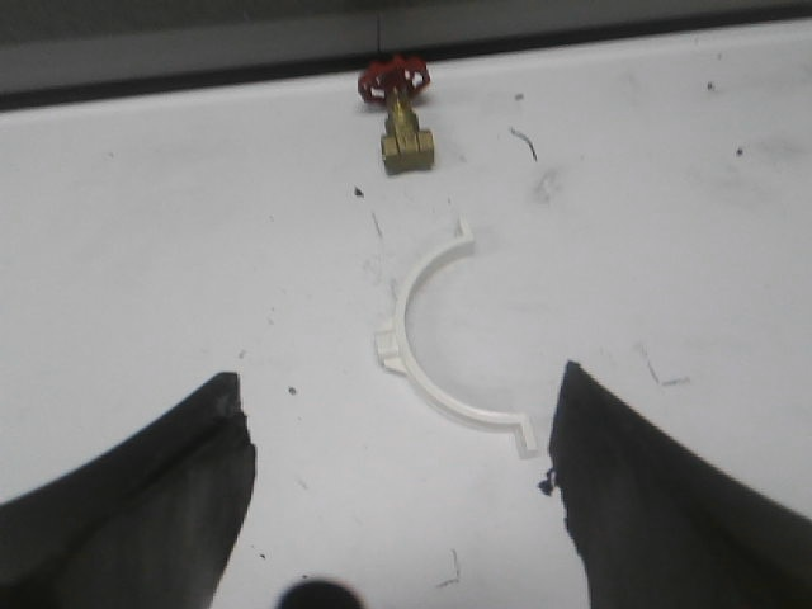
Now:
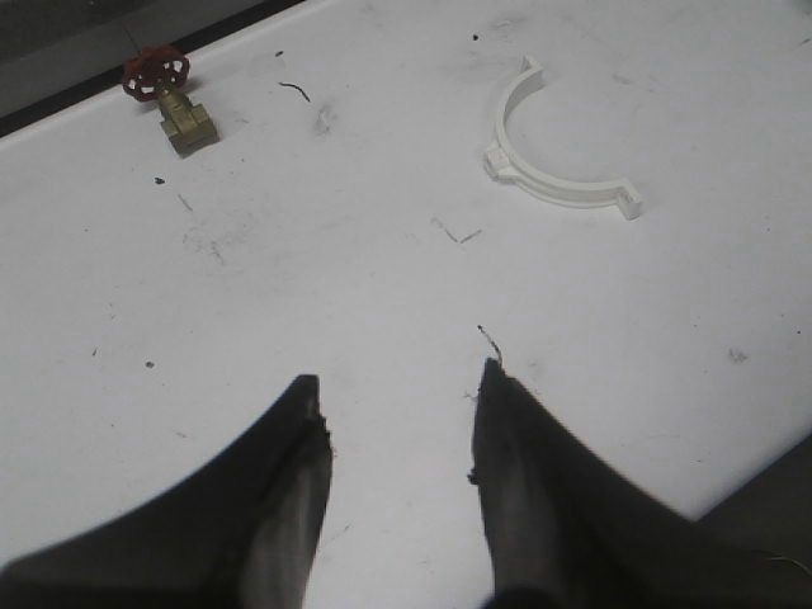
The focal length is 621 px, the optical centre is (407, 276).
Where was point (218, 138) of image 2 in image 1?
[430, 168]
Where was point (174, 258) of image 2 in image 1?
[349, 282]
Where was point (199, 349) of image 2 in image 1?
[347, 395]
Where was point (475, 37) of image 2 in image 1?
[739, 152]
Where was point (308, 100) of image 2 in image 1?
[535, 159]
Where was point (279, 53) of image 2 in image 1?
[519, 97]
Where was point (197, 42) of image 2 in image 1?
[438, 56]
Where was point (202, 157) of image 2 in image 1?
[408, 183]
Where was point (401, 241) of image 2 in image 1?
[594, 359]
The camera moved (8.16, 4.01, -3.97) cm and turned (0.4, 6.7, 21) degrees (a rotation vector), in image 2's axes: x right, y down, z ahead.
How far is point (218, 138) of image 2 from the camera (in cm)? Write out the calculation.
In image 1: (430, 168)
Lens distortion: small
With the camera's turn undone = (430, 168) rotated by (-0.4, -6.7, -21) degrees = (319, 184)
Disparity in x = 319 - 218 = 101 px
Pixels from centre = 319 - 407 = -88 px
Depth = (focal length * move right - pixels from centre * move ahead) / disparity = (621 * 8.16 - (-88) * (-3.97)) / 101 = (5067.36 - 349.36) / 101 = 4718 / 101 = 46.7 cm
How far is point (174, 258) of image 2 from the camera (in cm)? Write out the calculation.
In image 1: (349, 282)
Lens distortion: small
With the camera's turn undone = (349, 282) rotated by (-0.4, -6.7, -21) degrees = (283, 320)
Disparity in x = 283 - 174 = 109 px
Pixels from centre = 283 - 407 = -124 px
Depth = (focal length * move right - pixels from centre * move ahead) / disparity = (621 * 8.16 - (-124) * (-3.97)) / 109 = (5067.36 - 492.28) / 109 = 4575.08 / 109 = 42.0 cm
